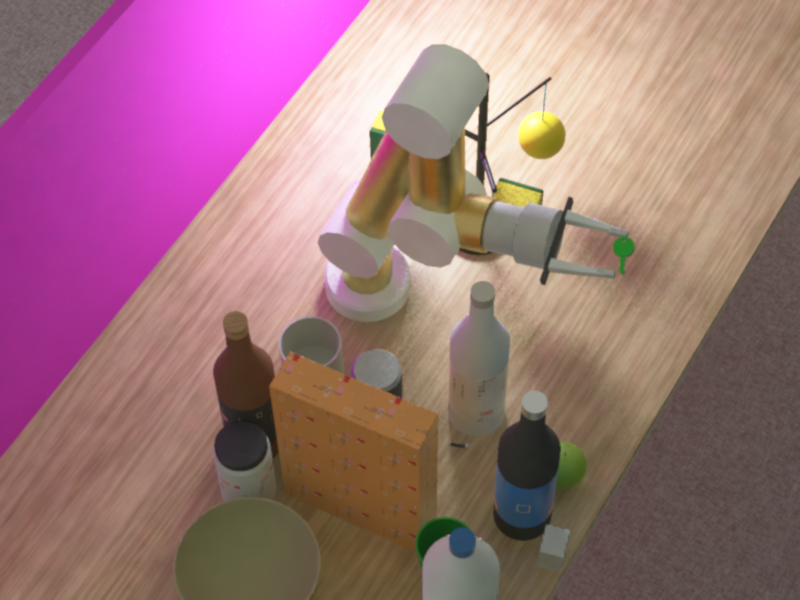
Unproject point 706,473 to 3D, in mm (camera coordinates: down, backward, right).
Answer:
(301, -3074, 531)

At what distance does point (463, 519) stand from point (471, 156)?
588 mm

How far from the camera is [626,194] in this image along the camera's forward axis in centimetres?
258.0

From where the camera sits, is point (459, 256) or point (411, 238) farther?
point (459, 256)

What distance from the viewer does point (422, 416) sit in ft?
6.757

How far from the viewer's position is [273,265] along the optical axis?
2.520 metres

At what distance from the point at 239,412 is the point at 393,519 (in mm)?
236

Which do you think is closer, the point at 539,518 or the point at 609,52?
the point at 539,518

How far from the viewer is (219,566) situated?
226.6cm

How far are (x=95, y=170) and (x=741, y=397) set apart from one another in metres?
1.392

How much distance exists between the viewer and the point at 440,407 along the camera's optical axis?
7.858ft

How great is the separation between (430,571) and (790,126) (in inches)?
39.97

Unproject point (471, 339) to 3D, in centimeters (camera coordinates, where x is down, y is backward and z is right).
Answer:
(4.9, -219.4, 8.8)

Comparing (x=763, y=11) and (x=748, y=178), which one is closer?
(x=748, y=178)

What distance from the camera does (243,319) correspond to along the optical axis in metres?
2.119

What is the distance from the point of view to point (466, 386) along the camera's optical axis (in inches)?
89.14

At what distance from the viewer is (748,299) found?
3.263 metres

